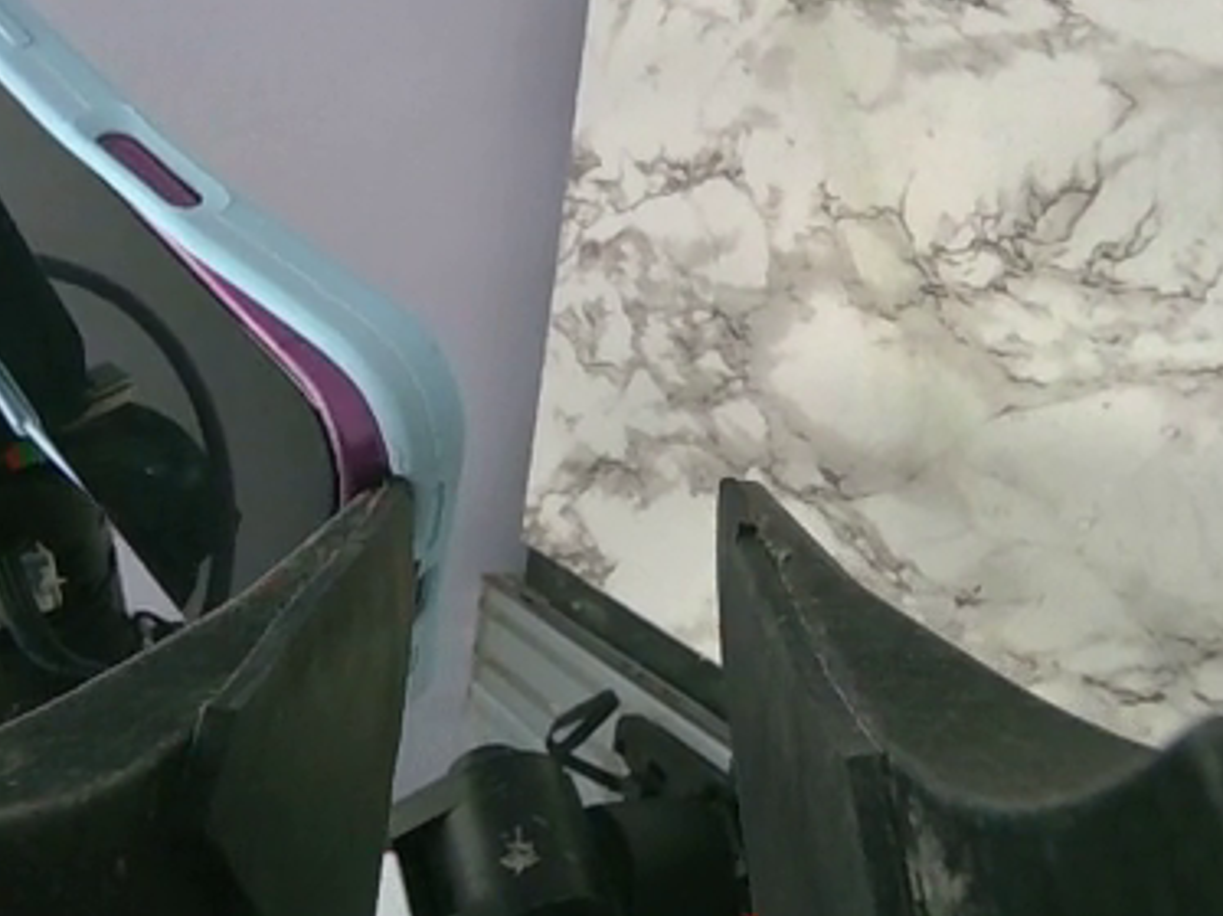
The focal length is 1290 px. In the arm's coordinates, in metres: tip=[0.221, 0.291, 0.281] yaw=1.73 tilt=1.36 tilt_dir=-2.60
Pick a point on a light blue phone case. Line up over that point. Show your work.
Light blue phone case: pixel (220, 230)
Spot straight below the gripper: right of the picture
Gap right in the picture ≈ -0.016 m
Gap up in the picture ≈ 0.034 m
Picture right, in the arm's axes = (cos(yaw), sin(yaw)) = (cos(1.73), sin(1.73)) = (-0.159, 0.987)
Picture up, in the arm's axes = (-sin(yaw), cos(yaw)) = (-0.987, -0.159)
Move = gap right × picture right + gap up × picture up = -0.016 × (-0.159, 0.987) + 0.034 × (-0.987, -0.159) = (-0.031, -0.021) m
Goal = tip + move = (0.221, 0.291) + (-0.031, -0.021) = (0.190, 0.270) m
Distance to move = √((-0.031)² + (-0.021)²) = 0.037 m
Lined up before moving (within 0.02 m)? 0.037 ≥ 0.02, so no
